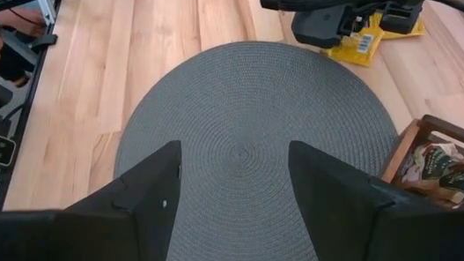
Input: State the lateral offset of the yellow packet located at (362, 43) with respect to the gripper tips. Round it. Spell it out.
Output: Right by twenty centimetres.
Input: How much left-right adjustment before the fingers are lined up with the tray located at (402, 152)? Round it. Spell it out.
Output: Right by eighteen centimetres.
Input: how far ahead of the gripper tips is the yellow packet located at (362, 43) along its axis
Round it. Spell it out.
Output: Thirty centimetres.
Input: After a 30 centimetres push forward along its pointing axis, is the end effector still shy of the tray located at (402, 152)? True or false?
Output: False.
